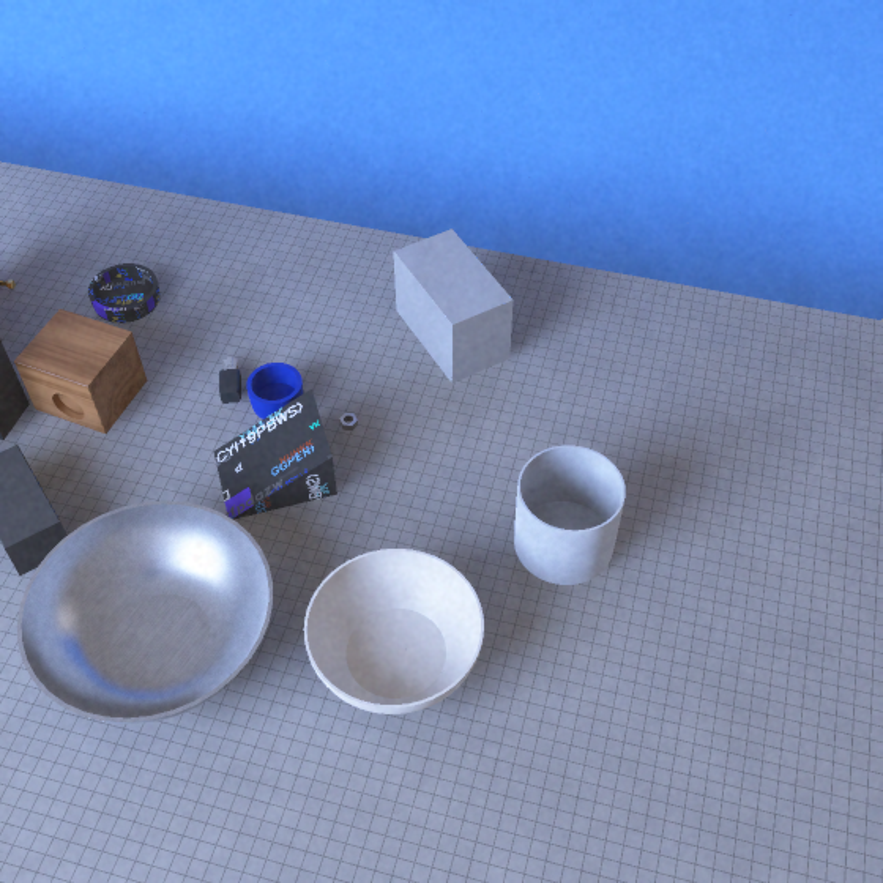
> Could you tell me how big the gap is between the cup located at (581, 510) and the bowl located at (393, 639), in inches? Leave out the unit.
2
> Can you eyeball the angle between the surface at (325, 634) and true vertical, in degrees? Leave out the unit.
38
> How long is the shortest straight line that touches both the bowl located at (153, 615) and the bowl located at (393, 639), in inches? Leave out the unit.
1
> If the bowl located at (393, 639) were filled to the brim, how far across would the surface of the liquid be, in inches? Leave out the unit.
5
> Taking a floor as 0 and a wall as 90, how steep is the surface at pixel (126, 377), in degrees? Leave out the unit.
90
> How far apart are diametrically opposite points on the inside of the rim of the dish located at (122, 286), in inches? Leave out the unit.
2
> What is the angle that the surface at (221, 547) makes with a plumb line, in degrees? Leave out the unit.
36
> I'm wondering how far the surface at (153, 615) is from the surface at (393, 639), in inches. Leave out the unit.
7
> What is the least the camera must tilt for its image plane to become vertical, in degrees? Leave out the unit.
52
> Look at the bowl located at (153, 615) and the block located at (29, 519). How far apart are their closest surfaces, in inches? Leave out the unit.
1
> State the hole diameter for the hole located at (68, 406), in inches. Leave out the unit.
1
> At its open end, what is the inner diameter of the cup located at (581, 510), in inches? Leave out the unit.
3
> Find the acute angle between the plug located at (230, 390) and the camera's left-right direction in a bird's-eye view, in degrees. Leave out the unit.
84
